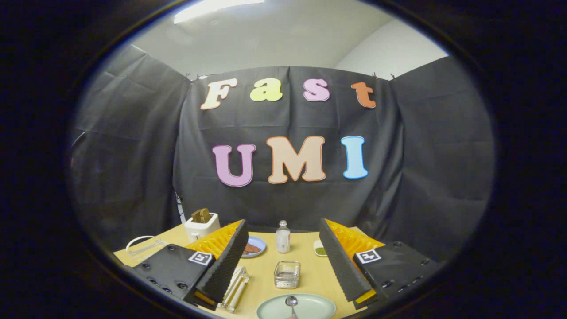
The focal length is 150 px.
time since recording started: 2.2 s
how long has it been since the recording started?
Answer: it's been 2.2 seconds since the recording started.
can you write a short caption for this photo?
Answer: a gripper reaches over a table of kitchen items beneath colorful letters on a black curtain.
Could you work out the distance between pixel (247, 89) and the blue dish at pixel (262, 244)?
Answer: 43.9 inches.
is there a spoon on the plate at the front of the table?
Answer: yes, a spoon is resting on the plate.
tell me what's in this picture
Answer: a fisheye view of a two-jawed gripper over a wooden-looking table with a toaster, a bottle, a clear container and some dishes, in front of black curtains with colorful letters on them.
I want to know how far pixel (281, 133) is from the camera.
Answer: 34.2 inches.
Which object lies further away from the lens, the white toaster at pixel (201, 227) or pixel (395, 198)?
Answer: Pixel (395, 198).
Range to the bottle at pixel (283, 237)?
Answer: 21.2 inches.
